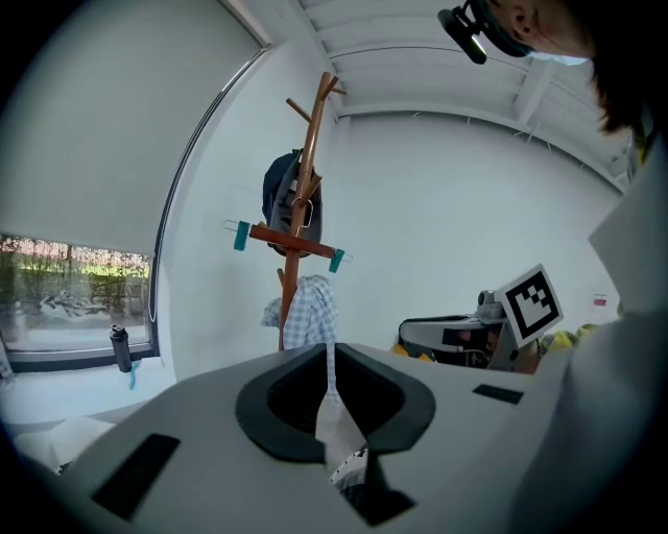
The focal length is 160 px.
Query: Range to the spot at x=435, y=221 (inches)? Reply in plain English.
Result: It's 41.4 inches away.
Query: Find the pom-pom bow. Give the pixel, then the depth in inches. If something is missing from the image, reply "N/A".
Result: N/A
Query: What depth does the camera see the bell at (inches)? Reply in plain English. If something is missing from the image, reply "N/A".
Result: N/A
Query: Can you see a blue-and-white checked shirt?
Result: Yes.
